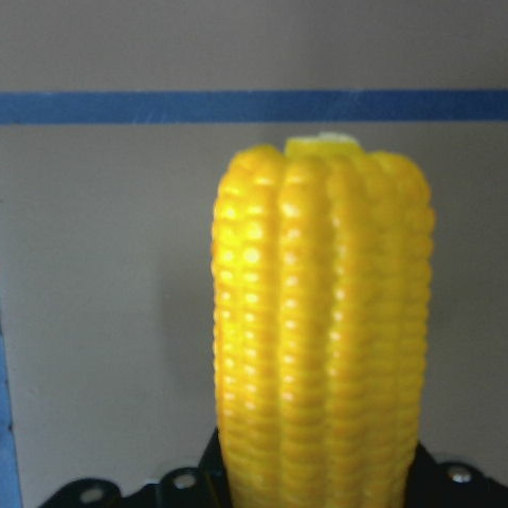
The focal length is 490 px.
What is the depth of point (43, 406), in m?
0.171
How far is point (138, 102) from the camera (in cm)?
15.3
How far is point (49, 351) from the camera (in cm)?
16.7
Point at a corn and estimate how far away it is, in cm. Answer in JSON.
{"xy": [324, 224], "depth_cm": 8.1}
